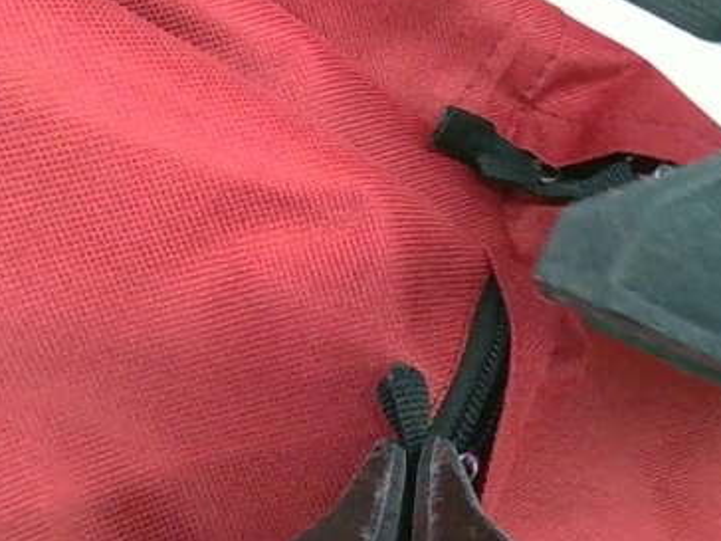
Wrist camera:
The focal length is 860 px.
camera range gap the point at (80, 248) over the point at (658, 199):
4.7 cm
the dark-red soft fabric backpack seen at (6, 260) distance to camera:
16.2 cm
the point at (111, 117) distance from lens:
17.1 cm
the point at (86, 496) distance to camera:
16.4 cm
